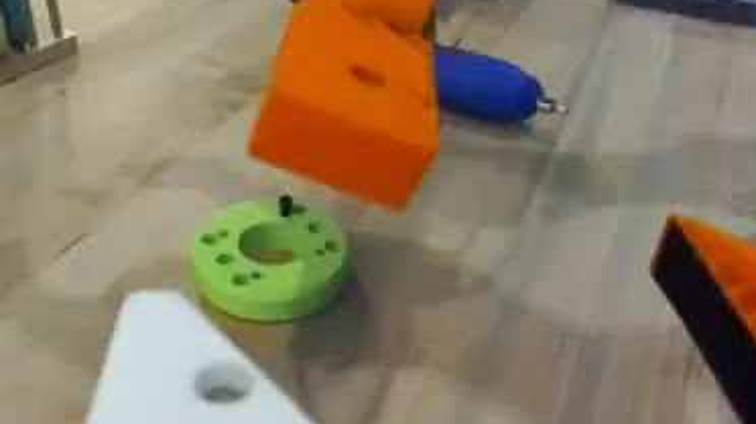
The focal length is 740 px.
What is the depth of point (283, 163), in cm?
16.0
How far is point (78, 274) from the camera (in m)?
0.41
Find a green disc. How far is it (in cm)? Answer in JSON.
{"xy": [269, 256], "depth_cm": 42.9}
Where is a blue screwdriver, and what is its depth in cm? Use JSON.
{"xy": [490, 90], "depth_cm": 54.9}
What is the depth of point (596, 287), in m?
0.43
